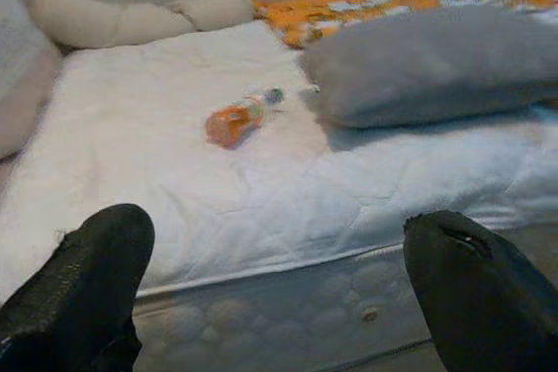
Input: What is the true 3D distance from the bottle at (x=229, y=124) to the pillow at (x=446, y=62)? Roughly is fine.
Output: ~325 mm
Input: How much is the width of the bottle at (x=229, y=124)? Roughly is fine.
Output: ~50 mm
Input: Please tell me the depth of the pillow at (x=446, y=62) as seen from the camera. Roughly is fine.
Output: ~572 mm
